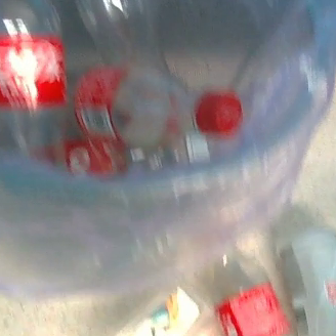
the bin at <280, 160> offset left or right of the fingertips: Right by 4.4 cm
fingers to the bin at <280, 160> forward along the tool axis: 9.9 cm
